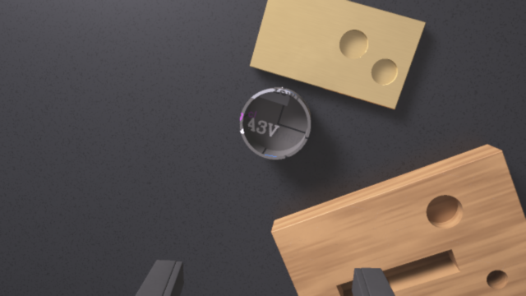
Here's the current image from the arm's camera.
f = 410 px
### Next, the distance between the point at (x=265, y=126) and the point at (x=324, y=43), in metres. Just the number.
0.08

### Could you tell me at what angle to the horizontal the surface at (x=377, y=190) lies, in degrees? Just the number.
89

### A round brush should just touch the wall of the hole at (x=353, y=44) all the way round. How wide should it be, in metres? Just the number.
0.02

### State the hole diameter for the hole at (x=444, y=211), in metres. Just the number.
0.03

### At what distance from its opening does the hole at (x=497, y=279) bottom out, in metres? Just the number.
0.02

